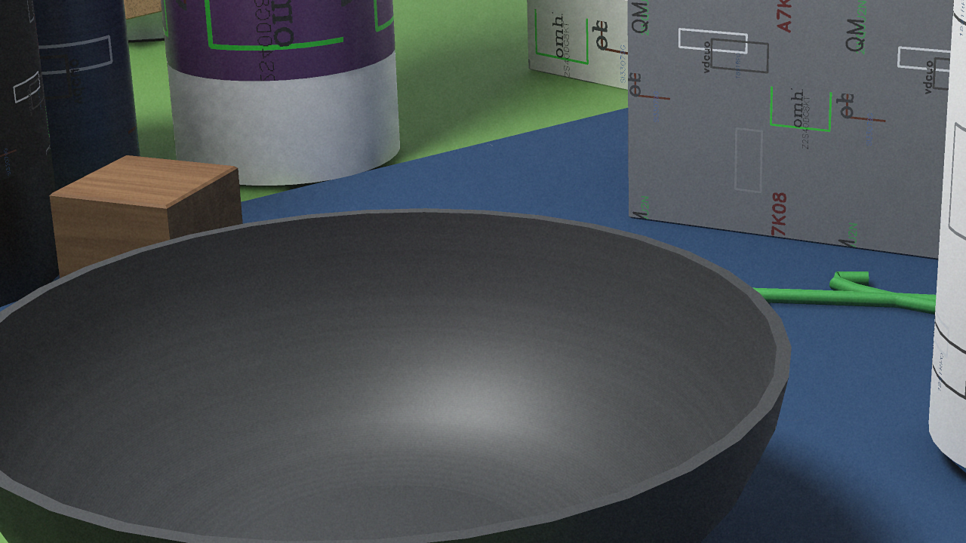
Roughly how far is the point at [952, 139] from the point at [912, 188] in the actual scene, in centimetres?
15.9 cm
What's nearer the camera in this picture, the point at [650, 484] or the point at [594, 378]?
the point at [650, 484]
How far away from the viewer does the point at [724, 398] sit, in centimetres?
40.3 cm
